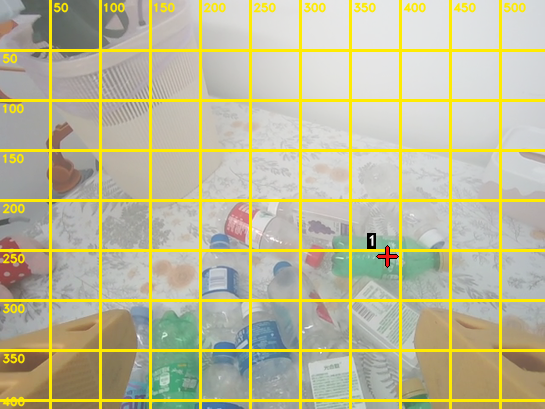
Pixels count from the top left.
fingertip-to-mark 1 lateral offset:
15.1 cm to the right
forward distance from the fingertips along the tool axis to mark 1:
29.8 cm
